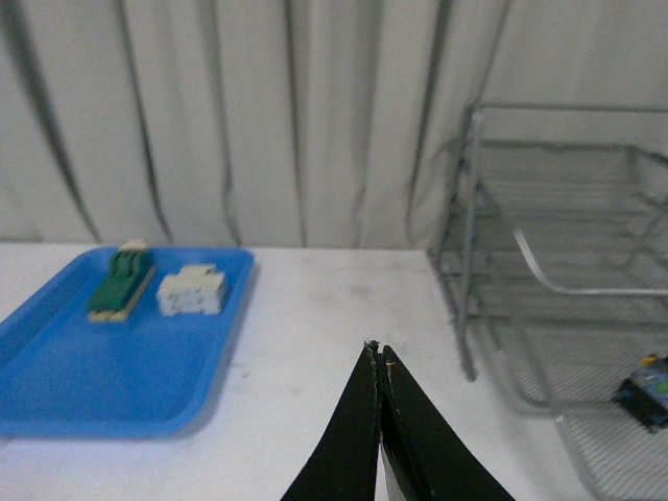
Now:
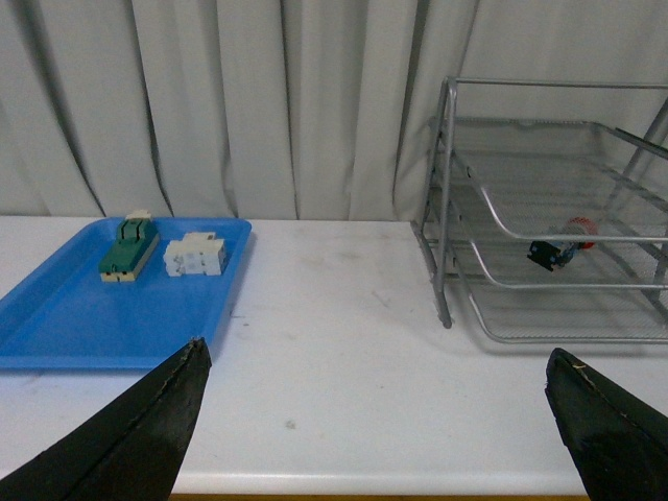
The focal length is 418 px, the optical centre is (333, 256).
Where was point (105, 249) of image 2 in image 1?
[96, 284]
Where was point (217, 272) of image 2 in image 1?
[215, 312]
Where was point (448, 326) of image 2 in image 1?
[472, 378]
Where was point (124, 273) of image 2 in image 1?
[114, 312]
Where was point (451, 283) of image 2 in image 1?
[473, 325]
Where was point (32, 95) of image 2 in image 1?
[20, 117]
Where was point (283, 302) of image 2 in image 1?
[287, 347]
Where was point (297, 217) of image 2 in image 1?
[304, 245]
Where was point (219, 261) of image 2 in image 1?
[218, 298]
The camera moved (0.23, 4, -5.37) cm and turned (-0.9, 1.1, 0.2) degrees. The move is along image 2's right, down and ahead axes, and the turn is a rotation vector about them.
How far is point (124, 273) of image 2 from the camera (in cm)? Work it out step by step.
In image 1: (114, 312)
Lens distortion: small
Without the rotation = (114, 312) rotated by (0.9, -1.1, -0.2) degrees = (104, 307)
Disparity in y = 307 − 273 = 34 px
Pixels from centre = 307 − 256 = 51 px
Depth = (focal length × move down − pixels from centre × move ahead) ÷ disparity = (418 × 4 − 51 × (-5.37)) ÷ 34 = (1672 − (-273.87)) ÷ 34 = 1945.87 ÷ 34 = 57.2 cm
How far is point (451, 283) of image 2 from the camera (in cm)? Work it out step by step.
In image 1: (473, 325)
Lens distortion: small
Without the rotation = (473, 325) rotated by (0.9, -1.1, -0.2) degrees = (464, 317)
Disparity in y = 317 − 283 = 34 px
Pixels from centre = 317 − 256 = 61 px
Depth = (focal length × move down − pixels from centre × move ahead) ÷ disparity = (418 × 4 − 61 × (-5.37)) ÷ 34 = (1672 − (-327.57)) ÷ 34 = 1999.57 ÷ 34 = 58.8 cm
